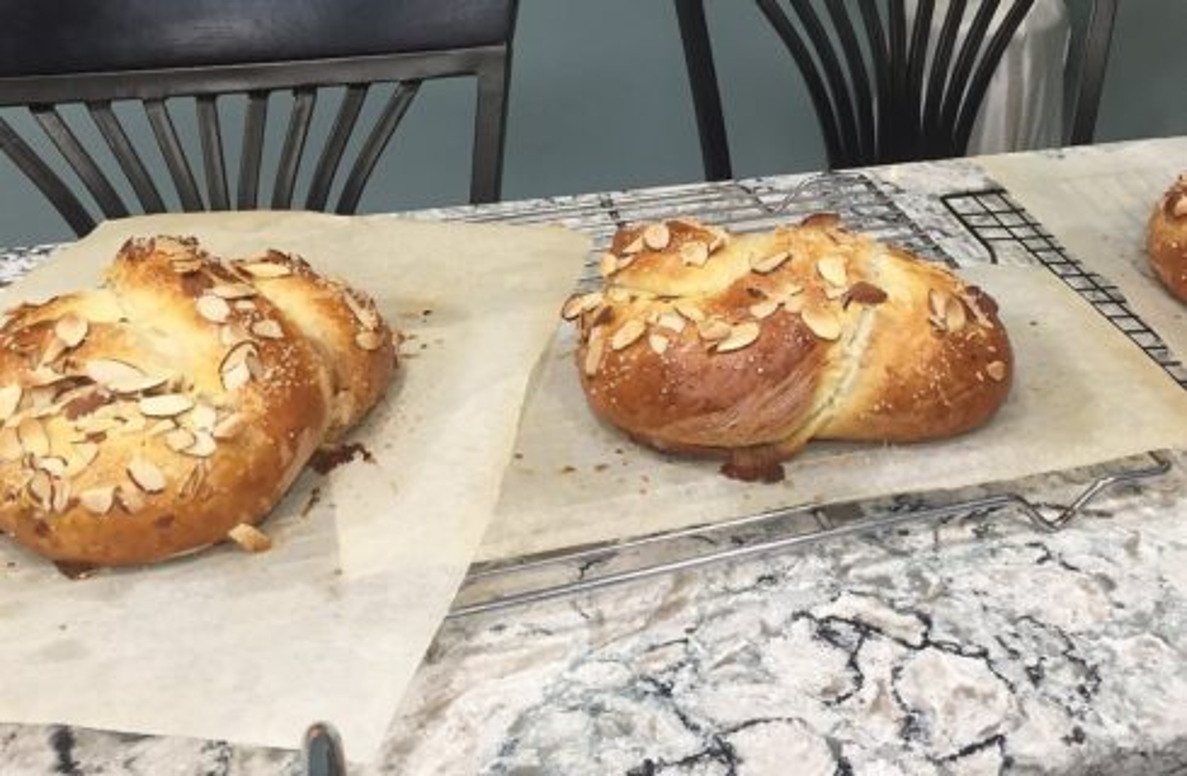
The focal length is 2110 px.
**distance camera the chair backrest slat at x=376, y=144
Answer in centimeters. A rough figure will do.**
160 cm

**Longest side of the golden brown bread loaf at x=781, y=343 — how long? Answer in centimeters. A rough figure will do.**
25 cm

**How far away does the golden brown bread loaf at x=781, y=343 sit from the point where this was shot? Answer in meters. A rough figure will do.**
1.16 m

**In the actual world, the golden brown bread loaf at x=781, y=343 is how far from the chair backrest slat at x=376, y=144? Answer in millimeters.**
540 mm

